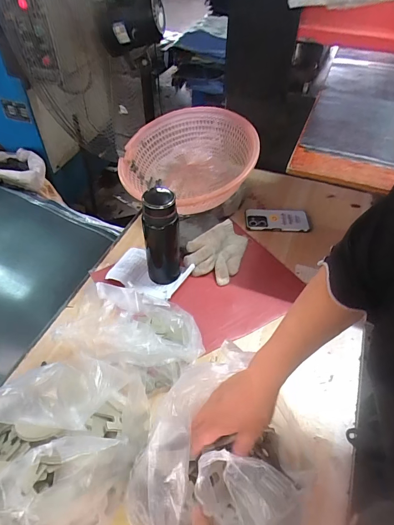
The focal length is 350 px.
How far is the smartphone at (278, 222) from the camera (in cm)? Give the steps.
Edges: (245, 220), (309, 221)
True size across the view ≈ 17.2 cm
Size in the image = √((309 − 245)² + (221 − 220)²) = 64 px
Depth = focal length × true size / size in the image = 350 × 17.2 / 64 = 94.1 cm
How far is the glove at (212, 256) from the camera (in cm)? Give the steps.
Edges: (193, 276), (238, 234)
True size across the view ≈ 14.7 cm
Size in the image = √((238 − 193)² + (276 − 234)²) = 62 px
Depth = focal length × true size / size in the image = 350 × 14.7 / 62 = 83.0 cm
